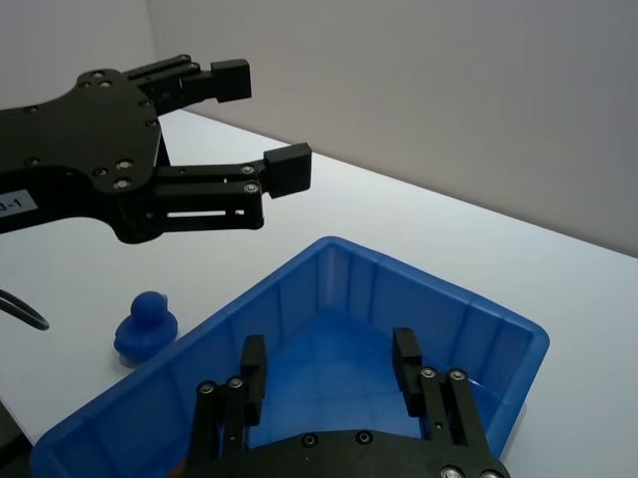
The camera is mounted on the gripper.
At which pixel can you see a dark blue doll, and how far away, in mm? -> 146,327, 317 millimeters
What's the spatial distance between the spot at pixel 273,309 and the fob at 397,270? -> I can't spot any fob.
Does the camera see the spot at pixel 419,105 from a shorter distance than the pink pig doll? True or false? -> I'd need a view that shows the pink pig doll, and this one doesn't.
